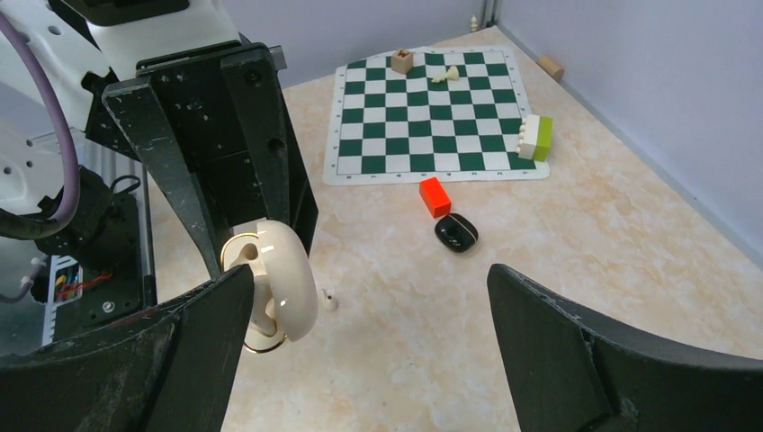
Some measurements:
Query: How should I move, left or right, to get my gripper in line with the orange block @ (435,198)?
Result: Right
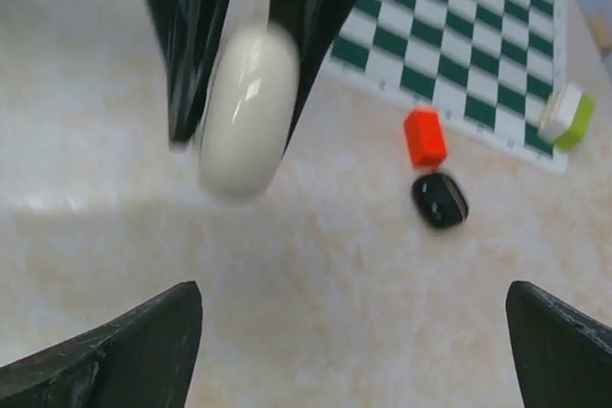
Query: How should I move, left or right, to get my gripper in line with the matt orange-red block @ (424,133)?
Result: Right
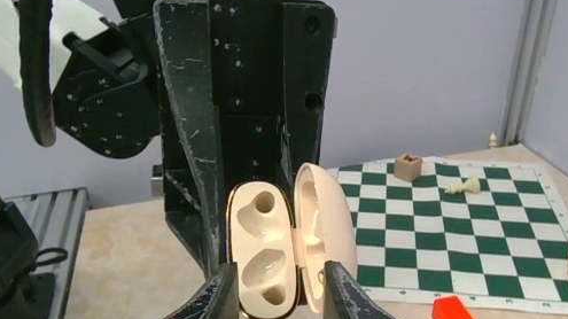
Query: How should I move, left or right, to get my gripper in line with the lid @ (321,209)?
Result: Right
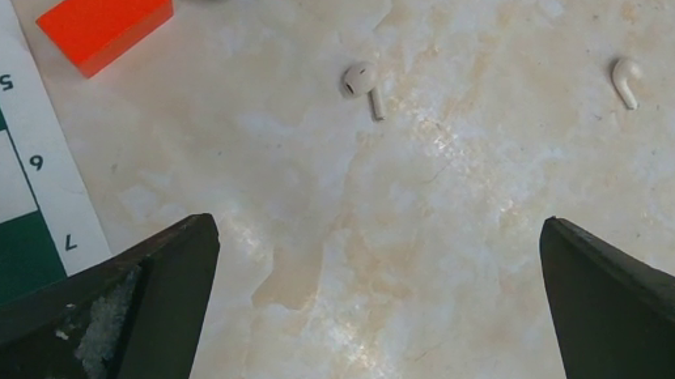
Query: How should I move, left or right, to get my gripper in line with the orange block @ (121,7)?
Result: Left
